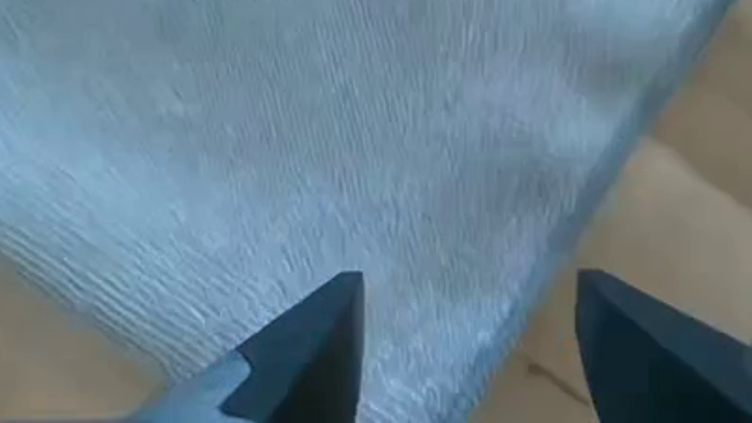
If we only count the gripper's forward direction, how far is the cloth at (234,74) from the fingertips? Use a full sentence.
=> Moving straight along its axis, the tool tip reaches the level of the cloth at (234,74) after 6cm.
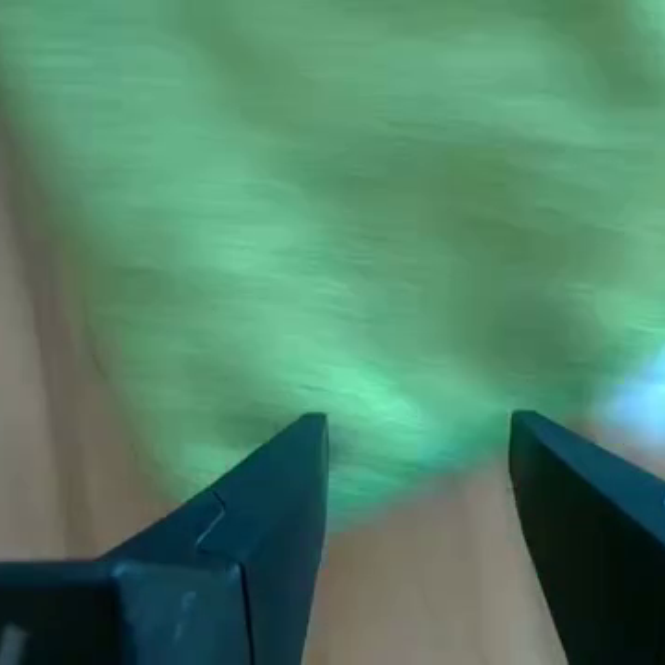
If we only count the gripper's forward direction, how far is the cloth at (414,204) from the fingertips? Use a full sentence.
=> Moving straight along its axis, the tool tip reaches the level of the cloth at (414,204) after 4cm.
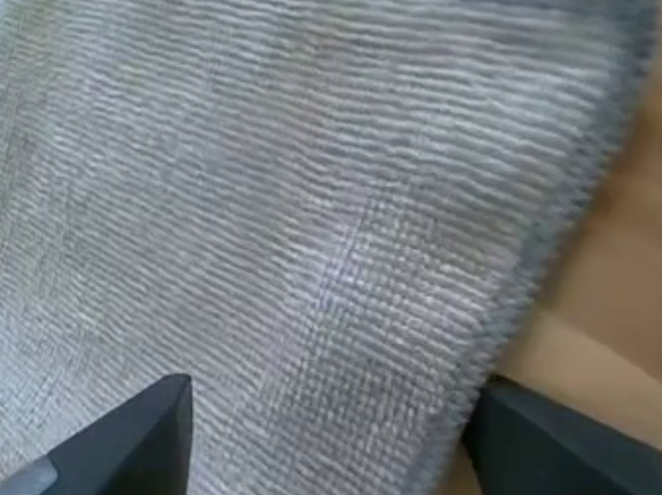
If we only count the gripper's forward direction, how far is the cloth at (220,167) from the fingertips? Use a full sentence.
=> Moving straight along its axis, the tool tip reaches the level of the cloth at (220,167) after 4cm.
